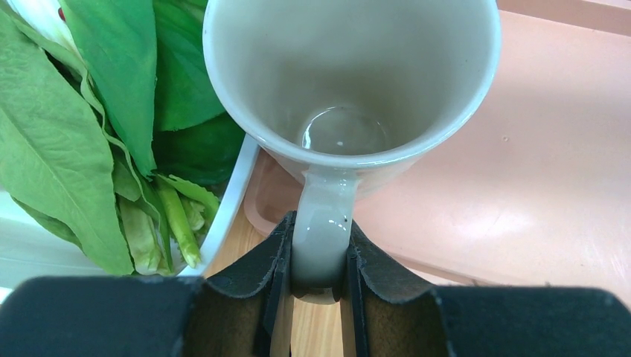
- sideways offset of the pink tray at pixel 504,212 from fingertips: 132 mm right
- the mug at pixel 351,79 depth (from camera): 199 mm
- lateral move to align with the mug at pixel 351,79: 20 mm right
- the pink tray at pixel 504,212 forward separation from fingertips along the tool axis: 46 mm
